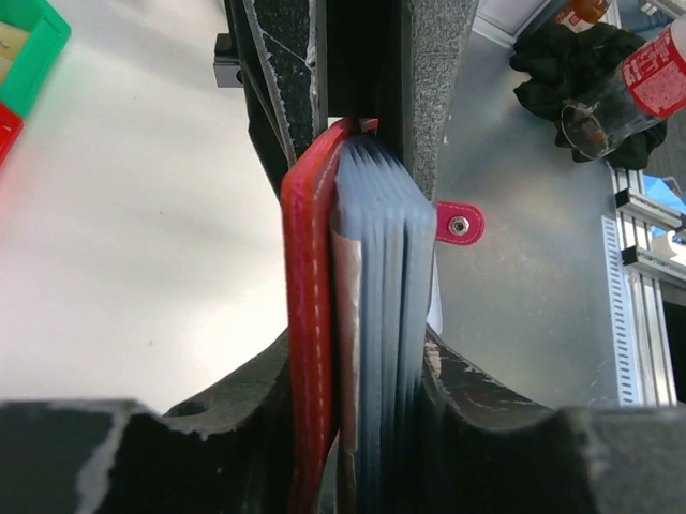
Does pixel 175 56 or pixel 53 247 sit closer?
pixel 53 247

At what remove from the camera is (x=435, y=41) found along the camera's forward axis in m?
0.099

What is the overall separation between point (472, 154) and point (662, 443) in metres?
0.697

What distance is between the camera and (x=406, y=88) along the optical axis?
10.1 centimetres

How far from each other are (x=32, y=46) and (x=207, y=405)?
1.675 ft

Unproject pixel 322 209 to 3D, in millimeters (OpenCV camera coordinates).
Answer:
(-3, -7, 73)

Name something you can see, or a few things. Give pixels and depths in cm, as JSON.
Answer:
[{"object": "red cover", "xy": [310, 322], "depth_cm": 7.4}]

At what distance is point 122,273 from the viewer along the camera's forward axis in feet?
1.472

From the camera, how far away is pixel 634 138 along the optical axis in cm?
78.7

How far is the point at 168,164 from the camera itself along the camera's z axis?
50.4 cm

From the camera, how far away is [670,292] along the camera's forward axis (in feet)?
2.595

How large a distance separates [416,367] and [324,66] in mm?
69

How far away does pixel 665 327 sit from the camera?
0.725 metres

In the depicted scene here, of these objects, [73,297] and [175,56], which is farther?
[175,56]

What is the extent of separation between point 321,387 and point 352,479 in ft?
0.063

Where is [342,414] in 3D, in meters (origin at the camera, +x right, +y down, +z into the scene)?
(0.000, 0.028, 0.081)

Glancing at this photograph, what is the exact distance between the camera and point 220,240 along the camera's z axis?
496 millimetres

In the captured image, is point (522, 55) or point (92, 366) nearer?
point (92, 366)
